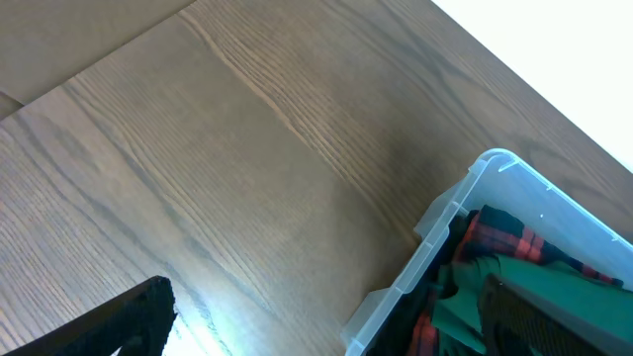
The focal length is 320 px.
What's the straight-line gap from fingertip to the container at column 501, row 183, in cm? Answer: 34.1 cm.
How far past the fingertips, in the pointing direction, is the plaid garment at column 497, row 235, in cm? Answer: 22.2 cm.
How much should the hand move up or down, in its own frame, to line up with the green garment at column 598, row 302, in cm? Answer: 16.4 cm down.
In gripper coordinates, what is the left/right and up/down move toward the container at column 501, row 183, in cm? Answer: 20.9 cm to the right, 9.3 cm down.
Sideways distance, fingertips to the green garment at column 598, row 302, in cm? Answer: 26.4 cm to the right.
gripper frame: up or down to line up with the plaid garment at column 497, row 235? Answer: Down.
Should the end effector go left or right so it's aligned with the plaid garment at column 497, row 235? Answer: Right.
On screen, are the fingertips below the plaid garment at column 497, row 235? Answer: Yes.
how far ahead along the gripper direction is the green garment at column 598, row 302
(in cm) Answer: 14.7 cm.
